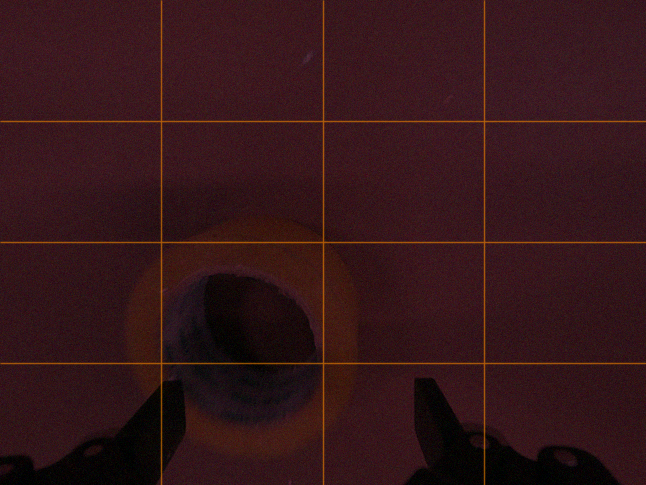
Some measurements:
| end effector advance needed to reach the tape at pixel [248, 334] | 69 millimetres |
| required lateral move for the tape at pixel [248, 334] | Left |
